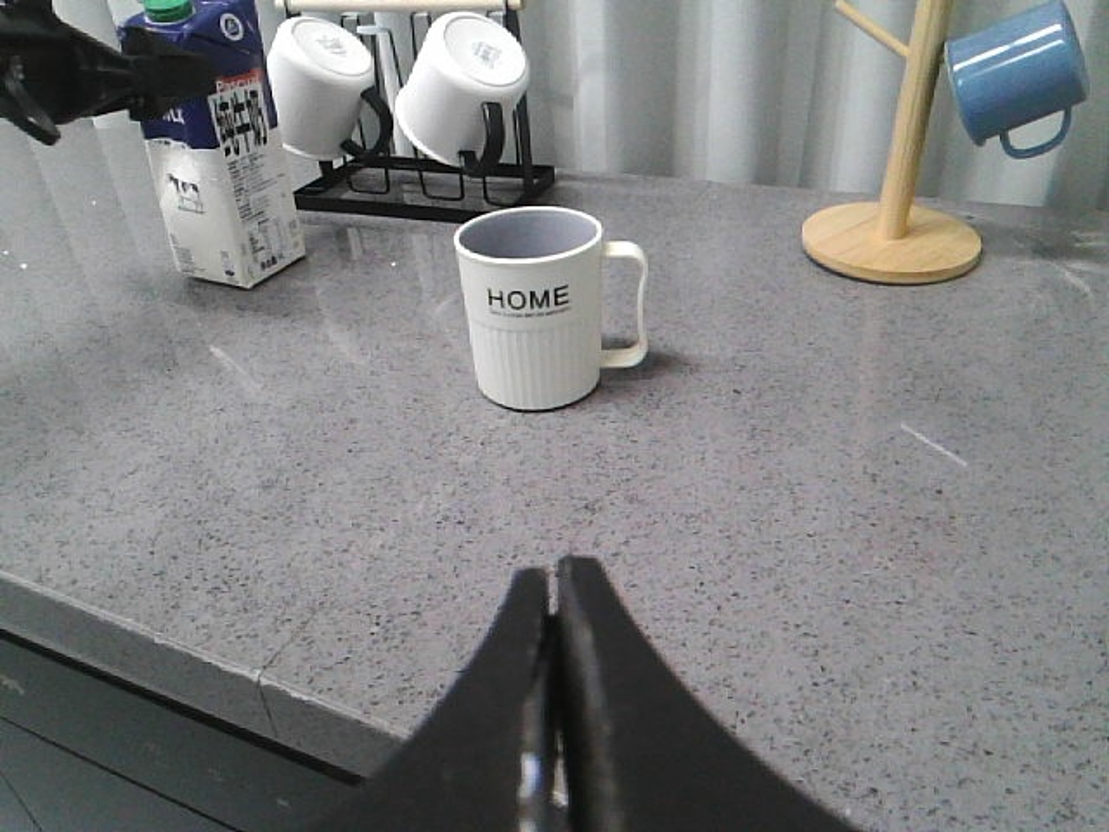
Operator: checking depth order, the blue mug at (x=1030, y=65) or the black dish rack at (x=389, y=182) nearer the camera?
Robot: blue mug
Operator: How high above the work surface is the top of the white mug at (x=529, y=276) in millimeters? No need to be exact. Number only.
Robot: 98
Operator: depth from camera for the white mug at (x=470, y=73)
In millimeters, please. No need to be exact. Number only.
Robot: 655
